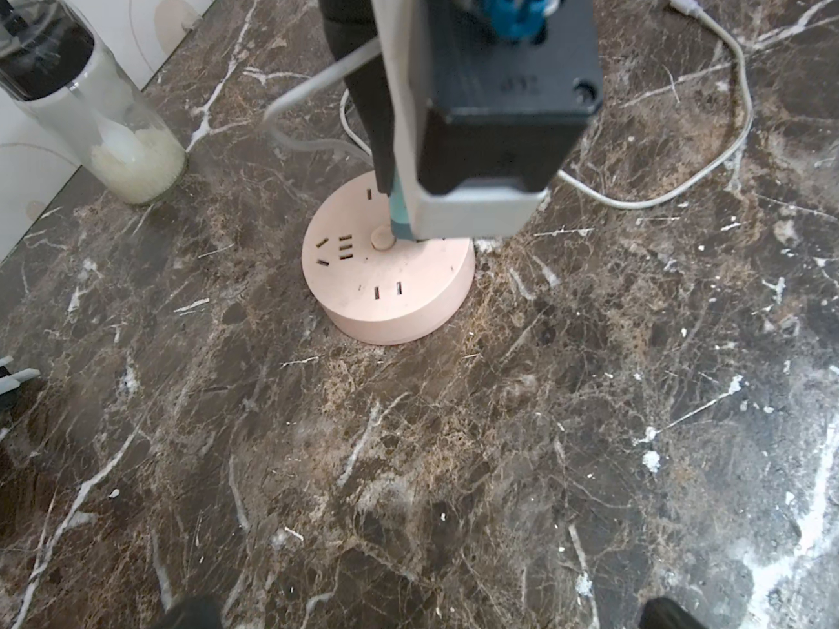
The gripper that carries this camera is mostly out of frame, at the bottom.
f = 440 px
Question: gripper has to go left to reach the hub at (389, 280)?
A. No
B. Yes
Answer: B.

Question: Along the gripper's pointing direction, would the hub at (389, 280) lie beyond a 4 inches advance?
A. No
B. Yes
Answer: B.

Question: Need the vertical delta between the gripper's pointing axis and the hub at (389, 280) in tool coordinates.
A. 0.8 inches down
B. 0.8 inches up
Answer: B.

